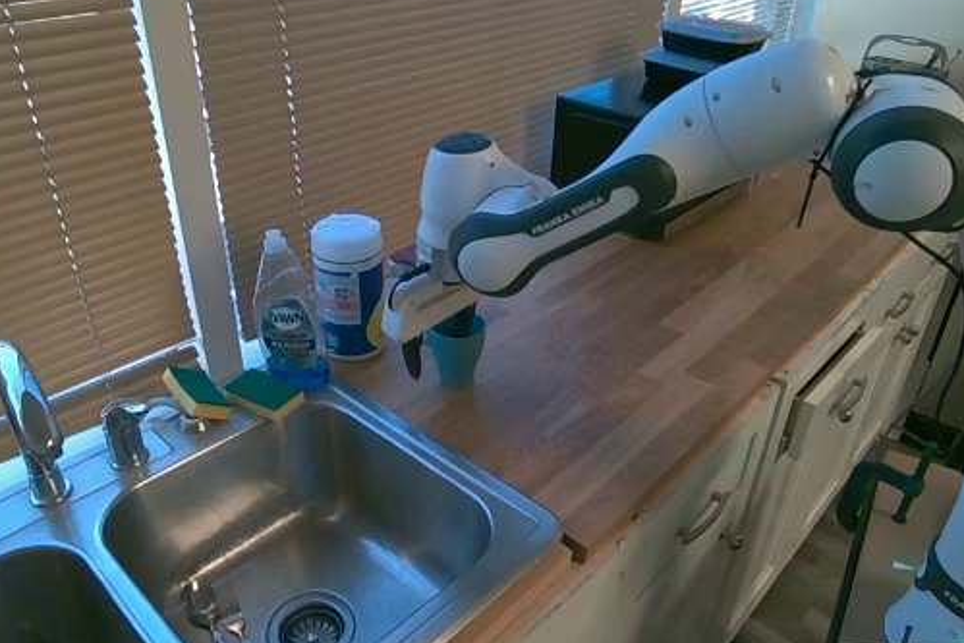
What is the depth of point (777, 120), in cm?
69.5
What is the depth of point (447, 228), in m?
0.943
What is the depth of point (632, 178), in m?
0.747
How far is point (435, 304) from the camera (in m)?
1.015
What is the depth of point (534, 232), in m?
0.805
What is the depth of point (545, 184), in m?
0.913
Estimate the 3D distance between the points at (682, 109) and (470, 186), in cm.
25.5
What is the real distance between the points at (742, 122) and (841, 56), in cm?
9.6
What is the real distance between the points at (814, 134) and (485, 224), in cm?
31.8
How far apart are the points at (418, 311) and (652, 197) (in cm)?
34.9
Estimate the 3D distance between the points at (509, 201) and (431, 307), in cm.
20.3
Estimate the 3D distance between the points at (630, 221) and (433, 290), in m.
0.301
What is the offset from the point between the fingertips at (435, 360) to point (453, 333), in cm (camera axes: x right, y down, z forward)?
2.6, -3.9, 1.1
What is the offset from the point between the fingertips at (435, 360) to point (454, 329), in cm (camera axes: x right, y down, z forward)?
2.8, -4.4, 0.4
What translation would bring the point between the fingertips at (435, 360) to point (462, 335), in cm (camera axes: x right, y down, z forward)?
3.9, -3.6, -0.3
